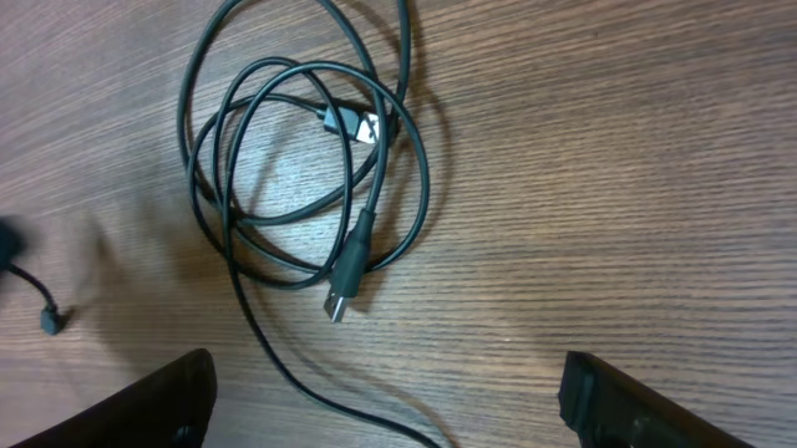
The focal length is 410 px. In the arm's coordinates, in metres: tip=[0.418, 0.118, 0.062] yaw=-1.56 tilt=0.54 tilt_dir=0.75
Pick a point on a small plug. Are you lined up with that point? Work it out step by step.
Small plug: at (353, 260)
Spot straight below the gripper: (462, 303)
Error right in the picture ≈ -0.042 m
Error up in the picture ≈ 0.017 m
Picture right, in the arm's axes = (cos(yaw), sin(yaw)) = (cos(-1.56), sin(-1.56)) = (0.011, -1.000)
Picture up, in the arm's axes = (-sin(yaw), cos(yaw)) = (1.000, 0.011)
Move = error right · picture right + error up · picture up = -0.042 · (0.011, -1.000) + 0.017 · (1.000, 0.011) = (0.017, 0.042) m
Goal = tip + move = (0.418, 0.118) + (0.017, 0.042) = (0.435, 0.160) m
Length of the move = √(0.017² + 0.042²) = 0.045 m
Lined up (within 0.02 m)? 0.045 ≥ 0.02, so no
